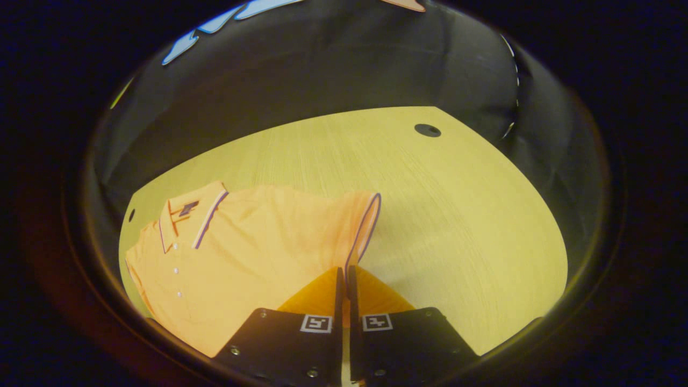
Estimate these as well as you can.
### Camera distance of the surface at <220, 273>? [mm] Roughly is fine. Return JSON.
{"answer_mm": 130}

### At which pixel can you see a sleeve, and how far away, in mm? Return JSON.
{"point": [365, 225], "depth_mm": 168}

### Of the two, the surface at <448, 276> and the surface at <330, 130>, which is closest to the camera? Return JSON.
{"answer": "surface at <448, 276>"}

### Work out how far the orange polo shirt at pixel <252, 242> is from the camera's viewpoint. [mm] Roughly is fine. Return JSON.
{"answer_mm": 164}

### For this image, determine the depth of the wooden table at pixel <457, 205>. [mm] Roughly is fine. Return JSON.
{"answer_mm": 171}

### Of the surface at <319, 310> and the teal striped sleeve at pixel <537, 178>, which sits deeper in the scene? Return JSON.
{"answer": null}

